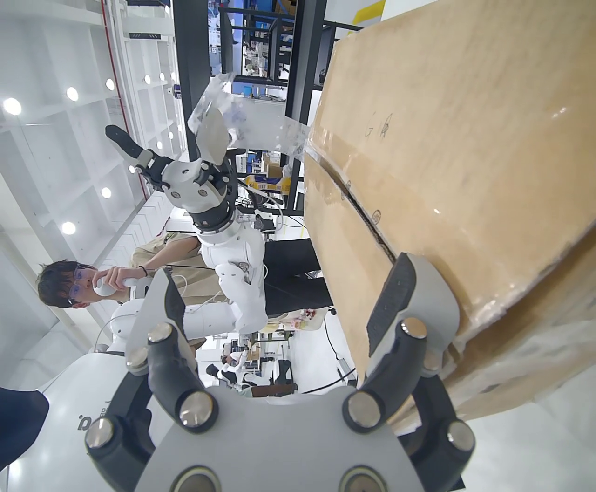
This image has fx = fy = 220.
**Question:** How far from the camera would you say pixel (389, 370) is? Reply in plain English.
**Answer:** The camera sees pixel (389, 370) at a depth of 6.4 cm.

**Question:** I'd like the distance from the camera to pixel (368, 213). Reply in plain English.
**Answer:** In this image, the depth of pixel (368, 213) is roughly 14.9 cm.

**Question:** Of pixel (541, 260) and pixel (418, 267), which is a longer way from the camera? Reply in plain English.
**Answer:** Between pixel (541, 260) and pixel (418, 267), the more distant from the lens is pixel (418, 267).

**Question:** At what distance from the camera does pixel (506, 44) appear? Reply in plain English.
**Answer:** Measured from the camera, pixel (506, 44) is 6.9 cm away.

**Question:** Let me know whether pixel (79, 442) is farther from the camera than 20 cm. Reply YES or NO.
**Answer:** YES

